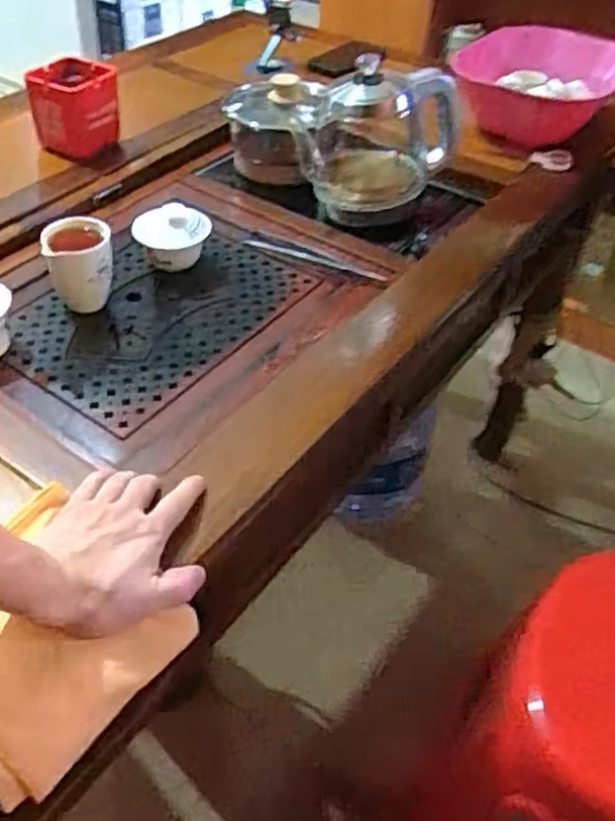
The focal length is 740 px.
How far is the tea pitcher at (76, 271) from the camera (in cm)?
79.2
